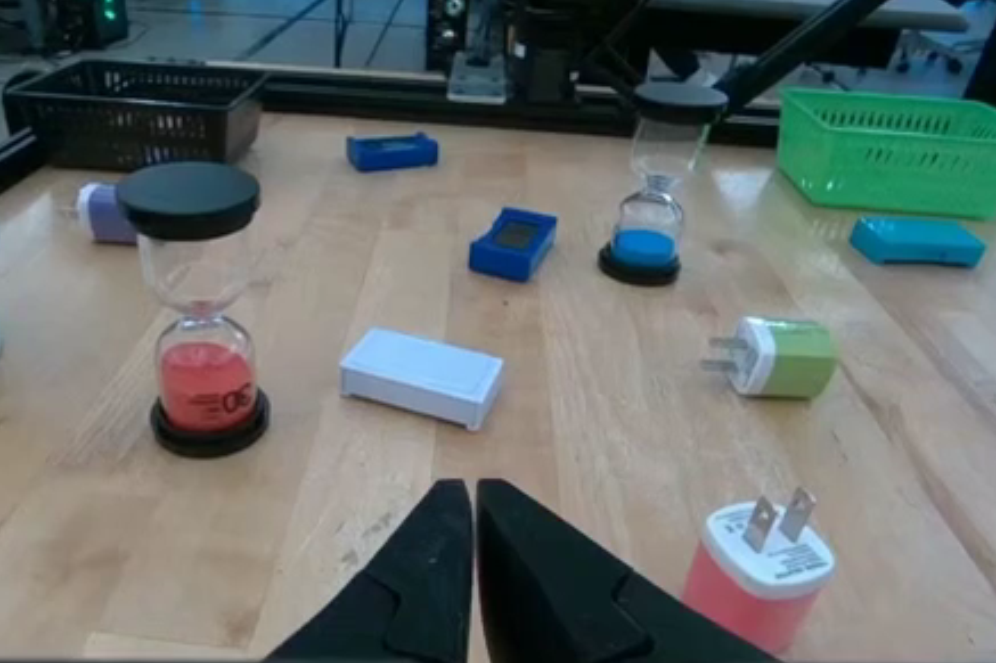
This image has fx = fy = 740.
Tell me how long the white block is, end to end. I need it in centimetres. Leave out the unit.
6.3
Compute the norm of the vector from the red-sand hourglass at pixel (188, 199) to the pink plug adapter at pixel (760, 575). I need it in centimetres. Leave out the unit.
19.7
Work out how far the pink plug adapter is from the camera's viewpoint. I need it in centimetres. Leave out the unit.
19.4
